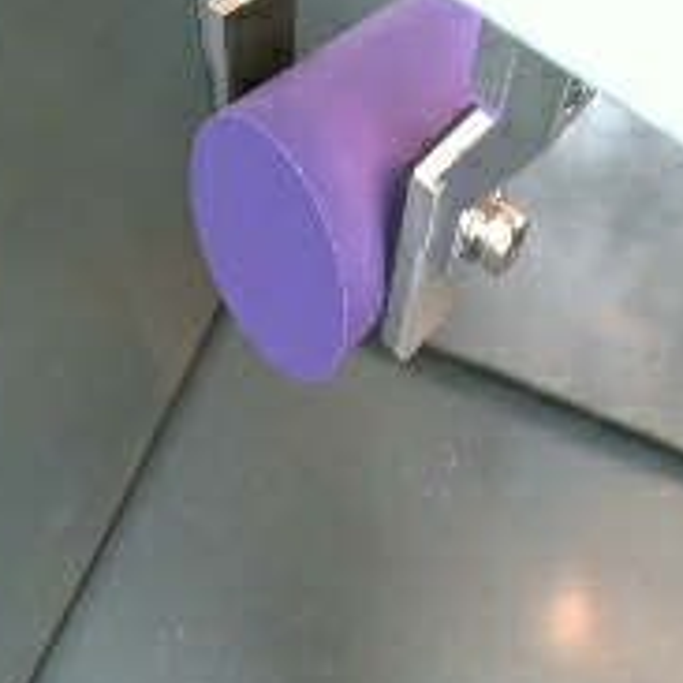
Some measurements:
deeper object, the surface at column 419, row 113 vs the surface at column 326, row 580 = the surface at column 326, row 580
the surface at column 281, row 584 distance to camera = 10 inches
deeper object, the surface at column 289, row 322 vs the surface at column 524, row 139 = the surface at column 289, row 322
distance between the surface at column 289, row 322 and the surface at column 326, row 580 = 5 inches
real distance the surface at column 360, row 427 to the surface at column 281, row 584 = 3 inches
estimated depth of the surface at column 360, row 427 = 11 inches
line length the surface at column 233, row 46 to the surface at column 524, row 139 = 3 inches
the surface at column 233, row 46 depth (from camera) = 6 inches
